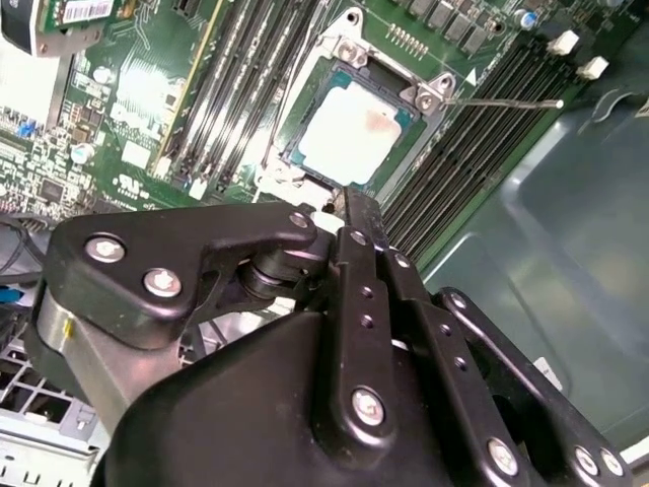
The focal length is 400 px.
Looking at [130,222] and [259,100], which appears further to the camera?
[259,100]

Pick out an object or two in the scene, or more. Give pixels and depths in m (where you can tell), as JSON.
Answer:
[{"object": "thin socket lever", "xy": [506, 102]}, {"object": "cpu", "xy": [350, 138], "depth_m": 0.207}]

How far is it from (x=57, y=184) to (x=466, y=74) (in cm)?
23.1

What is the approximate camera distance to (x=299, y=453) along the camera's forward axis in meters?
0.06

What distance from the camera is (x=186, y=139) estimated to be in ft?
0.69

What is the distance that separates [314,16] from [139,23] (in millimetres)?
81

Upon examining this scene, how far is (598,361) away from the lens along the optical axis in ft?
0.47

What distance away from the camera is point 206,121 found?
0.21m

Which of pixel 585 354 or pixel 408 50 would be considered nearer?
pixel 585 354

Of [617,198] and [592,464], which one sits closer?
[592,464]

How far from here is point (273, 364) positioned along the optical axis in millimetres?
73

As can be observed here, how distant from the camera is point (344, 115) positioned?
0.659ft

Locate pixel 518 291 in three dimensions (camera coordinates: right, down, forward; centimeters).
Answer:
(9.3, 2.4, 18.9)

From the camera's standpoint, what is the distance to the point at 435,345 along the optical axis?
90 millimetres

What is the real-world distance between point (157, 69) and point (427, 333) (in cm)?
18.1

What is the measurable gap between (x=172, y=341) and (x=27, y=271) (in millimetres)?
233

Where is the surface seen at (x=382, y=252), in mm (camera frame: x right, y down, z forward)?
(19, 4, 132)

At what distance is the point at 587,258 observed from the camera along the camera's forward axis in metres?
0.17
